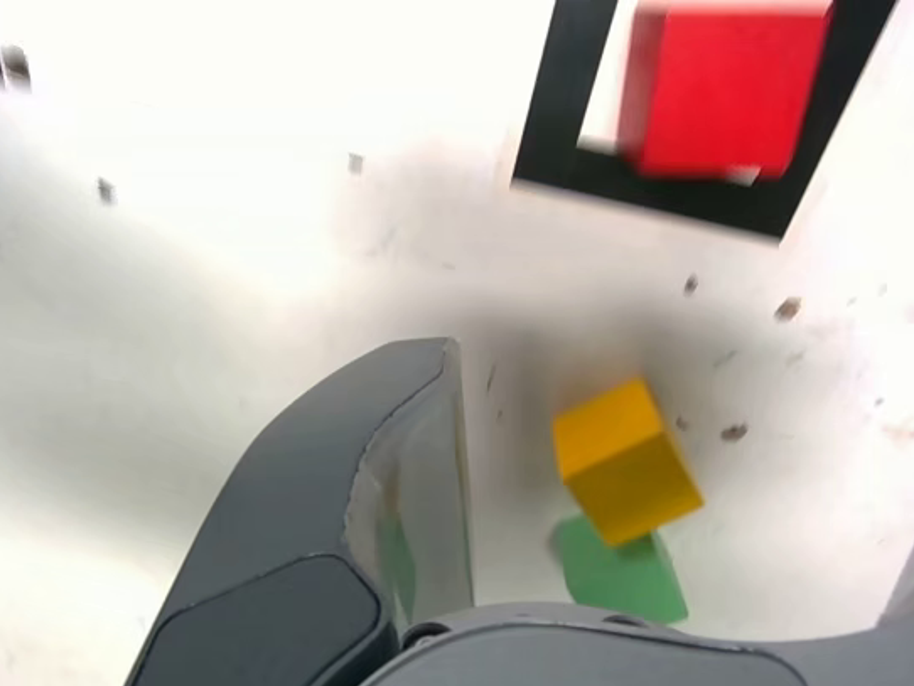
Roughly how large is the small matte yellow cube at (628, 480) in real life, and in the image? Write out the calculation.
True size ≈ 5.4 cm
Edges: (588, 401), (652, 528)
Size in pixels = √((652 − 588)² + (528 − 401)²) = 142 px
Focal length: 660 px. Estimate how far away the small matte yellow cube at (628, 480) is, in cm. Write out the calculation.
Depth = focal length × true size / size in pixels = 660 × 5.4 / 142 = 25.1 cm
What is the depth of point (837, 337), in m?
0.247
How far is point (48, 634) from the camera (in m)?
0.356
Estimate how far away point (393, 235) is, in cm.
23.3
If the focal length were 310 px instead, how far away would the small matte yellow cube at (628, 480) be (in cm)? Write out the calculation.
Depth = focal length × true size / size in pixels = 310 × 5.4 / 142 = 11.8 cm
